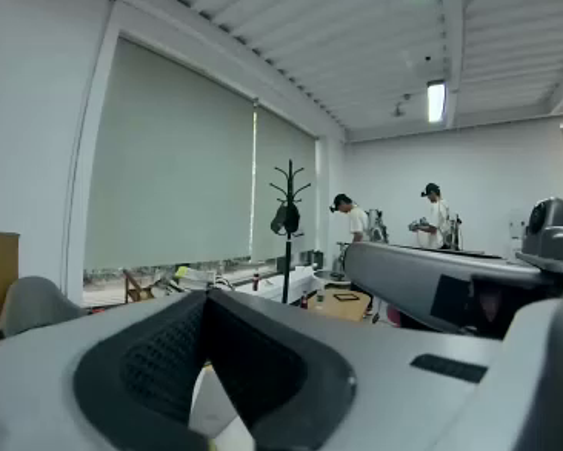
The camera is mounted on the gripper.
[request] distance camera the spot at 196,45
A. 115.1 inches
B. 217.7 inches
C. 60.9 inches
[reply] C.
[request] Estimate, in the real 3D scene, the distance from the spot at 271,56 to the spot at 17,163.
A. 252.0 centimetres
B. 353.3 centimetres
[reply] A.
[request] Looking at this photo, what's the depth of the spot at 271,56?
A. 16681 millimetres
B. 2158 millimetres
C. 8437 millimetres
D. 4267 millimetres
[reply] B.
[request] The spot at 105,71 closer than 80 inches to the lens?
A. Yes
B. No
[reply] A.
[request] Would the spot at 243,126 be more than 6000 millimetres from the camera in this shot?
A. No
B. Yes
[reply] A.
